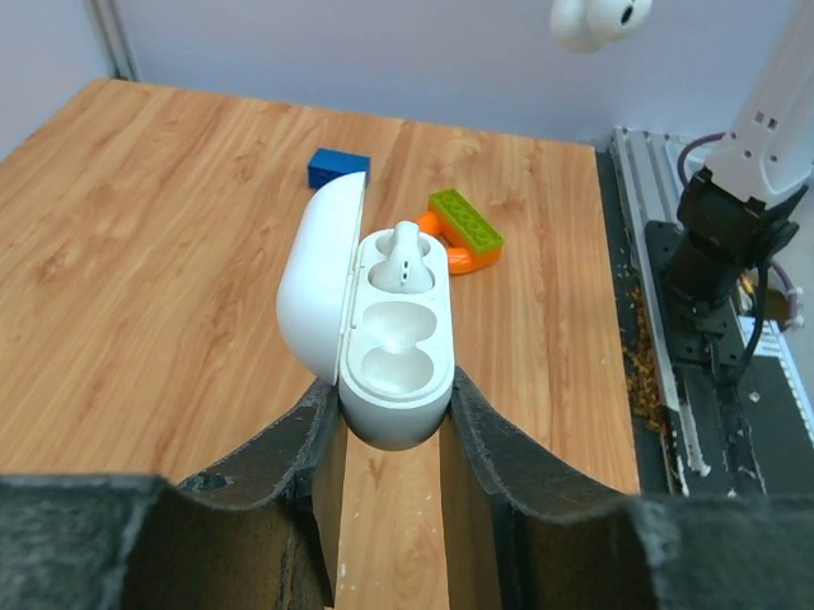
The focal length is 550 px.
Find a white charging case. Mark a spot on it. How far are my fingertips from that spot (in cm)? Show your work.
Where the fingertips would meet: pixel (396, 374), depth ≈ 14.9 cm
White charging case: pixel (366, 336), depth ≈ 11.7 cm
Ahead = object depth − fingertip depth = 11.7 − 14.9 = -3.2 cm
Right of the fingertips ≈ -0.6 cm
Down from the fingertips ≈ -1.2 cm
Total distance = √(ahead² + right² + down²) = √((-3.2)² + (-0.6)² + (-1.2)²) = 3.5 cm
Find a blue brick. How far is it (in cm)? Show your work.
Pixel: (337, 159)
Edge pixels: (308, 169), (369, 169)
Span in pixels = 369 − 308 = 61 px
Actual span ≈ 6.8 cm
Depth = focal length × actual span ÷ span in pixels = 550 × 6.8 ÷ 61 = 61.3 cm
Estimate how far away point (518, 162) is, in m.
0.706
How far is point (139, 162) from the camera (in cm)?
65.4
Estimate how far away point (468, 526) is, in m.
0.093
